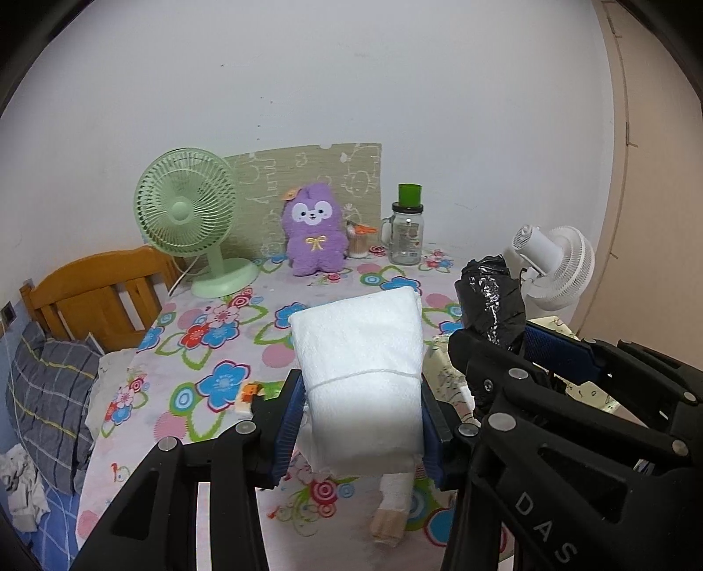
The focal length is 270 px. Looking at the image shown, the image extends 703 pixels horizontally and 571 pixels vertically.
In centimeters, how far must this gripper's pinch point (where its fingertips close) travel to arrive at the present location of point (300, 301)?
39.4

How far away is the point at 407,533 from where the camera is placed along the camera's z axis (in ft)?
0.591

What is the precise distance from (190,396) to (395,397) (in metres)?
0.342

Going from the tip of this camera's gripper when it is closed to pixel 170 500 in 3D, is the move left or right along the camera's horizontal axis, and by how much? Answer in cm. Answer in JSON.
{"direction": "left", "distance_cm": 4.4}

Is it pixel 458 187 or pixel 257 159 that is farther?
pixel 458 187

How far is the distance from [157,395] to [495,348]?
0.423m

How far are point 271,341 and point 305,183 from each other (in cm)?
41.0

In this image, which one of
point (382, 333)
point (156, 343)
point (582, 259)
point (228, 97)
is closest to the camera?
point (382, 333)

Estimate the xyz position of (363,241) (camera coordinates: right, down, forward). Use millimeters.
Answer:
(22, -158, 640)

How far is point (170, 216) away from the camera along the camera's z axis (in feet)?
1.232

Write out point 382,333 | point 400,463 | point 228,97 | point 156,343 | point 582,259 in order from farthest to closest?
point 582,259, point 228,97, point 156,343, point 382,333, point 400,463

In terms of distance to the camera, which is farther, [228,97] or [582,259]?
[582,259]

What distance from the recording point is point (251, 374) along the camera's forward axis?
1.159 ft

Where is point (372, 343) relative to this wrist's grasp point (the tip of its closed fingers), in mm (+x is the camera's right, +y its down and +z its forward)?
(7, -20, -23)

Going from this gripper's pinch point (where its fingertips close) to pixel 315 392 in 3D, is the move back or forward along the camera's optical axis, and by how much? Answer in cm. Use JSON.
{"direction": "back", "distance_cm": 3.2}

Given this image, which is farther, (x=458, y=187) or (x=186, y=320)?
(x=458, y=187)

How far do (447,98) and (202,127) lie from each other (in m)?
0.626

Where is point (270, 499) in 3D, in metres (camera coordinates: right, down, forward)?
(-0.084, 0.192, 0.211)

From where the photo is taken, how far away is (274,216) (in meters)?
0.642

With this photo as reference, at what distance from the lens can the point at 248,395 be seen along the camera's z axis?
292 mm

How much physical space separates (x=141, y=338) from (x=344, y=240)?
737 mm

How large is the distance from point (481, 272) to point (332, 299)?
40.4 centimetres

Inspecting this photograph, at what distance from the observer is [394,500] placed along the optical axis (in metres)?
0.196

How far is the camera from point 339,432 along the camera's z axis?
0.291ft

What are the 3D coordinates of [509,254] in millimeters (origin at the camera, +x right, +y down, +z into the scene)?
(544, -184, 826)

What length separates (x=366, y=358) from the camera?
0.103 m

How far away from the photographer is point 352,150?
0.585 metres
